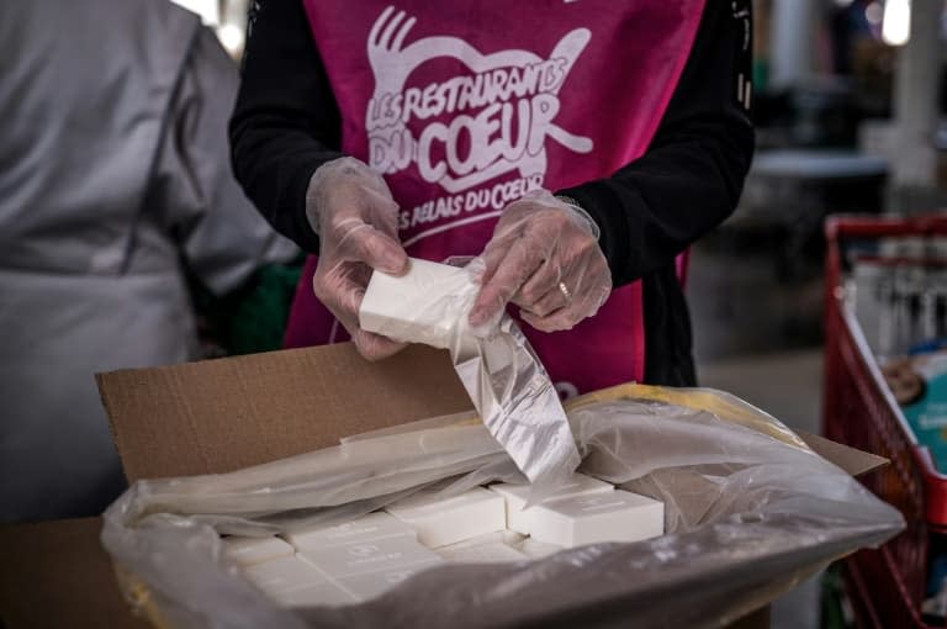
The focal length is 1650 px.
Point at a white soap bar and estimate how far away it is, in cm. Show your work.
Pixel: (368, 556)
Edges: (300, 558), (434, 553)
Size in the image = √((434 − 300)² + (558 − 553)²) = 134 px
Actual size ≈ 8.9 cm
Depth = focal length × actual size ÷ size in the image = 1650 × 8.9 ÷ 134 = 109.6 cm
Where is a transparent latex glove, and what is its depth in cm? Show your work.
Pixel: (353, 243)
Edges: (345, 157), (365, 357)
Size in the image = √((365 − 345)² + (357 − 157)²) = 201 px
Actual size ≈ 14.7 cm
Depth = focal length × actual size ÷ size in the image = 1650 × 14.7 ÷ 201 = 120.7 cm
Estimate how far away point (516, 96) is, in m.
1.335
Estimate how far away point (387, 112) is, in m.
1.379
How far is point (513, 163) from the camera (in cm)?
133.8
